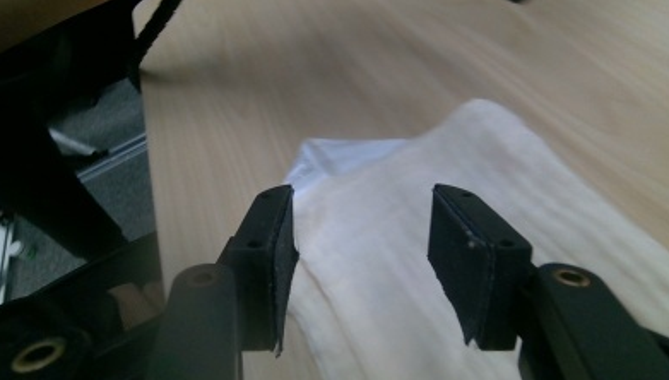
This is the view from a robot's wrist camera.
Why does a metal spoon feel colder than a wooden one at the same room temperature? Metal conducts heat away from your hand faster than wood does.
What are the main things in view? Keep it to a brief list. gripper fingers, pale cloth, tabletop, grey floor
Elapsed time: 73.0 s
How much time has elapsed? 73.0 s
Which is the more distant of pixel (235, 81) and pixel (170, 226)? pixel (235, 81)
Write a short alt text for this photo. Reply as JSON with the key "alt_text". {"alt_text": "A black two-fingered gripper over a pale cloth on a light wooden table"}
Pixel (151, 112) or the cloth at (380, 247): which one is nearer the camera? cloth at (380, 247)
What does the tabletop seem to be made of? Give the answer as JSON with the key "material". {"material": "wood or wood-effect laminate"}
